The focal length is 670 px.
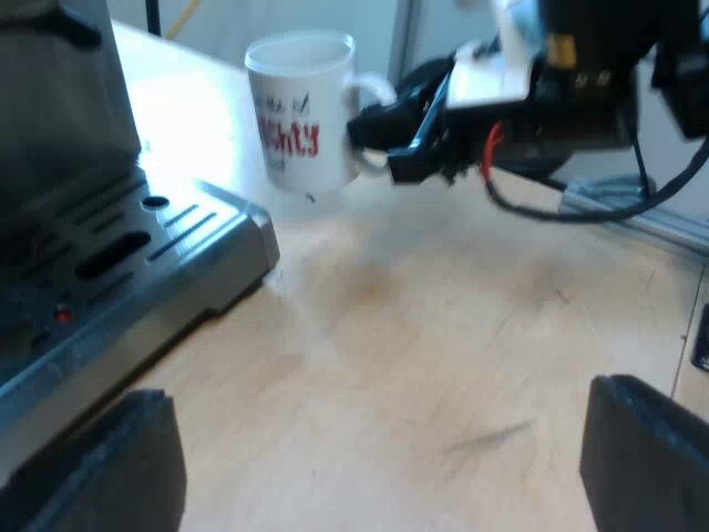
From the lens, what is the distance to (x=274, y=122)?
475 mm

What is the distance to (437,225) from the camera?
22.98 inches

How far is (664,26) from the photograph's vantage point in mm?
340

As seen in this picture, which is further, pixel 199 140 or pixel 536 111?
pixel 199 140

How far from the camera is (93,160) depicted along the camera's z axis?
0.48 meters

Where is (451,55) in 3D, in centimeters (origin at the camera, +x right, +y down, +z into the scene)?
(5.5, -14.2, 42.3)

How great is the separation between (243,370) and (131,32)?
1.814 feet

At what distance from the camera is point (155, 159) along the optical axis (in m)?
0.51

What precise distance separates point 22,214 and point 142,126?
0.773 ft

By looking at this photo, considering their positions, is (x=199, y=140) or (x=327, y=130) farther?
(x=199, y=140)

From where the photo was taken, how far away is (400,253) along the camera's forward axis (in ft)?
1.80

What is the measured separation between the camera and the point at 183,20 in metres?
1.54

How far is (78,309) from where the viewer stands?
0.38m

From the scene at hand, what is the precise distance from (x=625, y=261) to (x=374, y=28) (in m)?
0.98

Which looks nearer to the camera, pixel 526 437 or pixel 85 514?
pixel 85 514

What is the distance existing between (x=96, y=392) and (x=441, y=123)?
253mm

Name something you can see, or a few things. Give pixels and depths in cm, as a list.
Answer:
- grey steel espresso machine [133, 261]: 41.7 cm

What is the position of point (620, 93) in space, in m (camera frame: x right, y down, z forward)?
(0.137, -0.101, 0.361)
